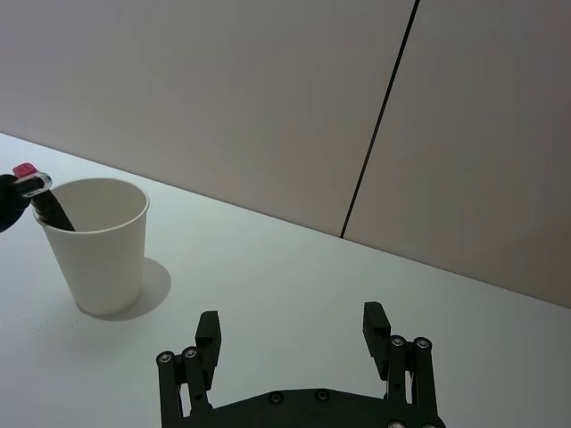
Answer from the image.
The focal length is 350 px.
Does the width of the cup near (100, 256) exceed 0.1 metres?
no
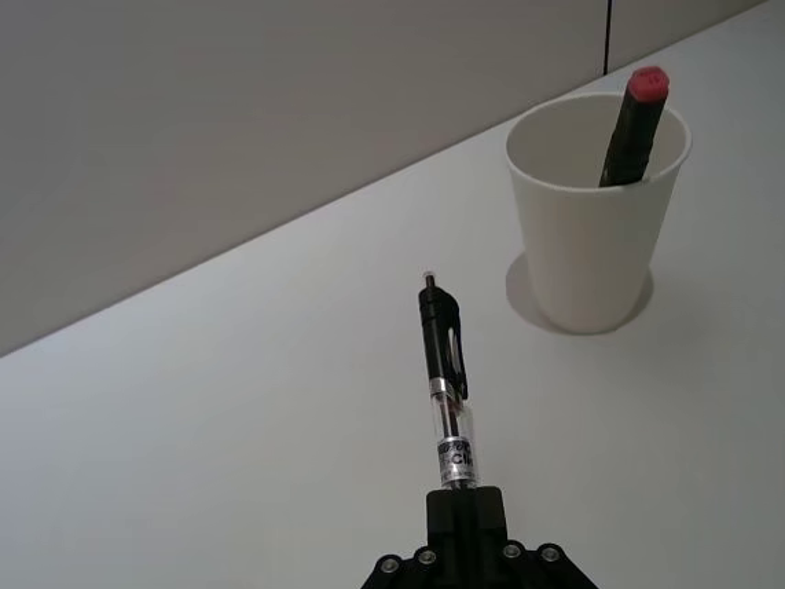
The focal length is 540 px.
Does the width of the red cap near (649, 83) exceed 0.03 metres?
no
